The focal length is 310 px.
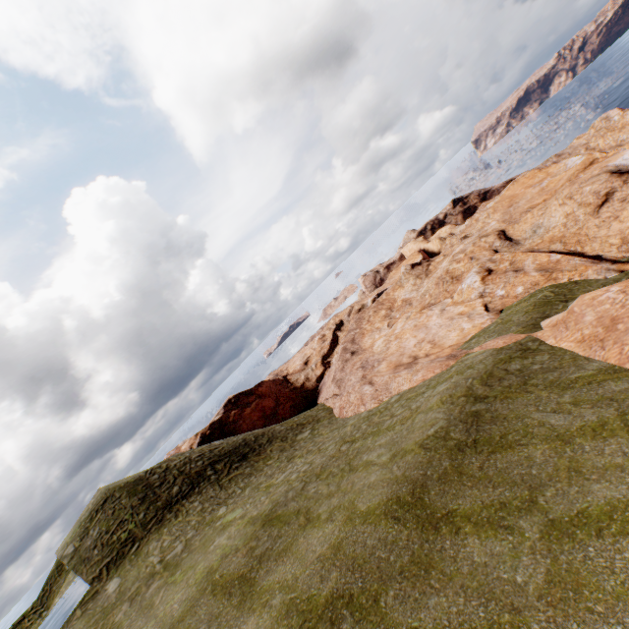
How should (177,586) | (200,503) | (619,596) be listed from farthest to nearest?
(200,503) > (177,586) > (619,596)

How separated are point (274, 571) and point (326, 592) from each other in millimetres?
3356

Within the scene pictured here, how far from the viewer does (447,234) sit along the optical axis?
236 feet

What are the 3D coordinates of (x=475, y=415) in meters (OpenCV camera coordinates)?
(6.23, 3.91, 12.20)

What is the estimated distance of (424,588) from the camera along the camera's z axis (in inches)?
278

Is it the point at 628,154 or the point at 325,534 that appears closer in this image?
the point at 325,534

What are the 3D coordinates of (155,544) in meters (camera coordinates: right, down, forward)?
(-10.24, 14.86, 20.28)

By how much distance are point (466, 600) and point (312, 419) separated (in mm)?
26015

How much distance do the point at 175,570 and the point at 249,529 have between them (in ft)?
19.2

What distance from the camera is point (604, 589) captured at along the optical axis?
5.16 meters

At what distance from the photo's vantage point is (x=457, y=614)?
618 cm

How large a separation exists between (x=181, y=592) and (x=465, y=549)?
1285 centimetres

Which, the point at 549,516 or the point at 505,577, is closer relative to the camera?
the point at 505,577

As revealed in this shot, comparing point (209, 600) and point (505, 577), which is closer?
point (505, 577)

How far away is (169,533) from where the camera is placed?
20.8 metres

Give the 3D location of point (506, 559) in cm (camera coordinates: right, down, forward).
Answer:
(407, 519, 666)

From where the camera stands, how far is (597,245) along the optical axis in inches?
883

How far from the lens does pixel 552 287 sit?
20766 millimetres

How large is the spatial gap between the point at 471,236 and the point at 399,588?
43.9 m

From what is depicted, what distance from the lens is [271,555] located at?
464 inches

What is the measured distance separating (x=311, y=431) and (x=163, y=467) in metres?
13.8

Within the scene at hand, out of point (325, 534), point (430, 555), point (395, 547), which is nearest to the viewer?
point (430, 555)

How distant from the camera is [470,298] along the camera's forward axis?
26797 mm
